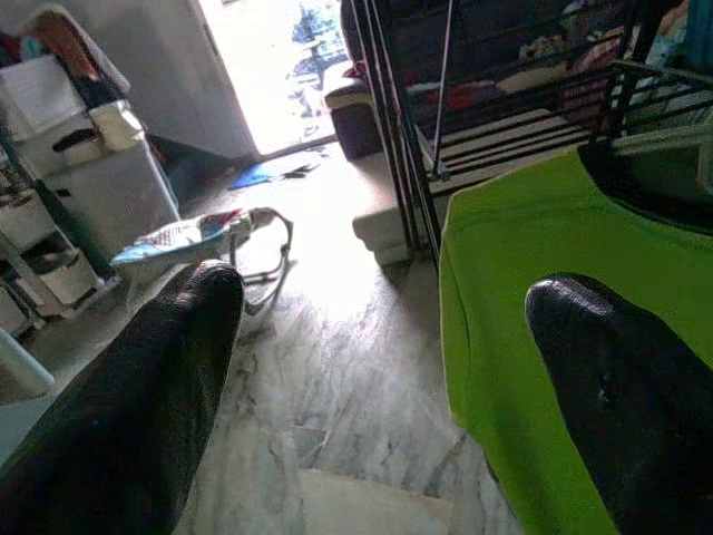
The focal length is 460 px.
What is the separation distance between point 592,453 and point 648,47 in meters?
1.165

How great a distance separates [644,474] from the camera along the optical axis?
0.216 ft

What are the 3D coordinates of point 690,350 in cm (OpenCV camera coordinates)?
(5.1, 1.3, 6.9)

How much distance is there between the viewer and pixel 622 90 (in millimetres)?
1025

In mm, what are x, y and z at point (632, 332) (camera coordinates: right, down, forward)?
(43, 10, 71)

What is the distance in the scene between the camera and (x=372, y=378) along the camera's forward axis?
1106mm

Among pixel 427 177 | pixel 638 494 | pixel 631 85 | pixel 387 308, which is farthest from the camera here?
pixel 387 308

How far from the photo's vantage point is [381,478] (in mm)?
883

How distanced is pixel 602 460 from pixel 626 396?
1.5cm

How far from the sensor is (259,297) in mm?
1545

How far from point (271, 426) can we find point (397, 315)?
447mm

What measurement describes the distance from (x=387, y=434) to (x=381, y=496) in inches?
5.31

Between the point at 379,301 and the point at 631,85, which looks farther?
the point at 379,301

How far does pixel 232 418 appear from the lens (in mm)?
1115

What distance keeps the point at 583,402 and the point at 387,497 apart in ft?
2.852

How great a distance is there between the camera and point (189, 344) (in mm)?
71

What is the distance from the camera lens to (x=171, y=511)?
0.066m

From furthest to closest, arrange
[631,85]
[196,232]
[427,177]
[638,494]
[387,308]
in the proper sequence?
[196,232], [387,308], [631,85], [427,177], [638,494]

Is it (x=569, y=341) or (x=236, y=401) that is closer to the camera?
(x=569, y=341)

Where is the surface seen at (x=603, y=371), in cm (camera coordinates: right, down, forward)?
(4.1, 1.8, 7.5)

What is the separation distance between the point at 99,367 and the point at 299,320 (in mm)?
1338

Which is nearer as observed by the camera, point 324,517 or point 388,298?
point 324,517

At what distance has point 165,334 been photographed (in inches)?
2.64
